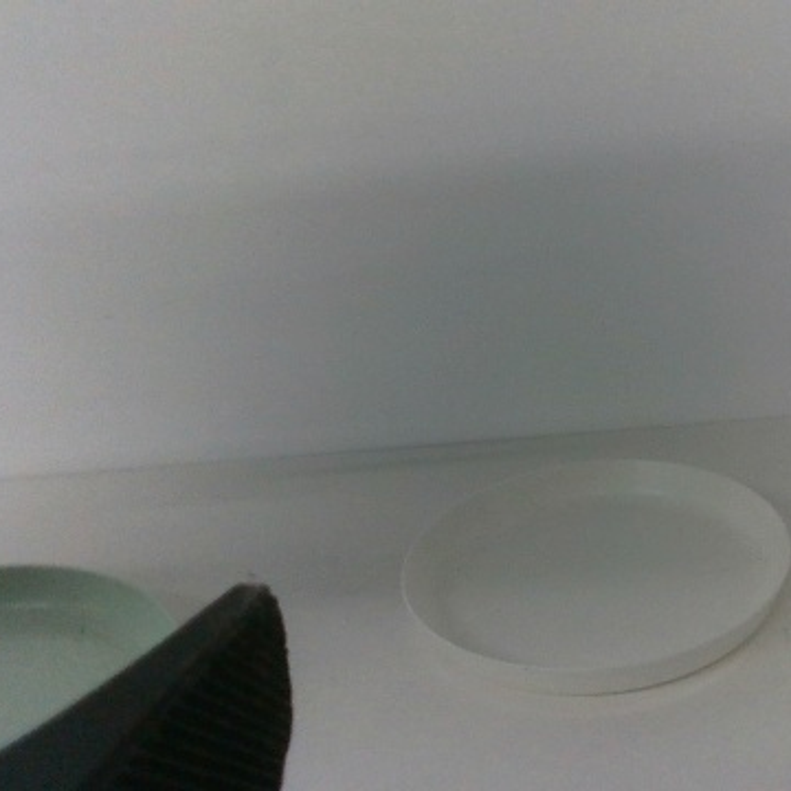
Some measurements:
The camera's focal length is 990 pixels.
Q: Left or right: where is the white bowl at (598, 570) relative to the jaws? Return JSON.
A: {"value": "right"}
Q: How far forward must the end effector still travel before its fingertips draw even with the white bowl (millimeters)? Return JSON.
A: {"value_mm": 328}
